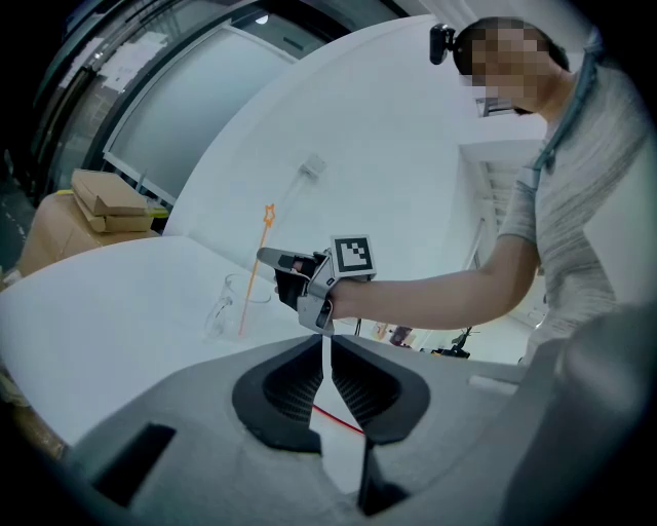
The distance from the camera to the cup seen at (228, 303) is 19.6 cm.
A string stretched from the spot at (339, 147) to the cup seen at (228, 303) would measure 72.1 cm.
Comparing the spot at (234, 260) with the spot at (450, 251), the nearer to the camera is the spot at (234, 260).
In this image, the depth of the spot at (344, 250) is roughly 22.2 cm.
The front-to-back separation from the spot at (339, 147) back to the spot at (433, 349) is 188.4 cm.
Given the spot at (318, 289) and the spot at (426, 196), the farther one from the lens is the spot at (426, 196).
Straight-line distance, the spot at (433, 349) to the spot at (318, 289): 354.4 cm.
The spot at (426, 196) and the spot at (234, 260) are 116.8 cm apart.
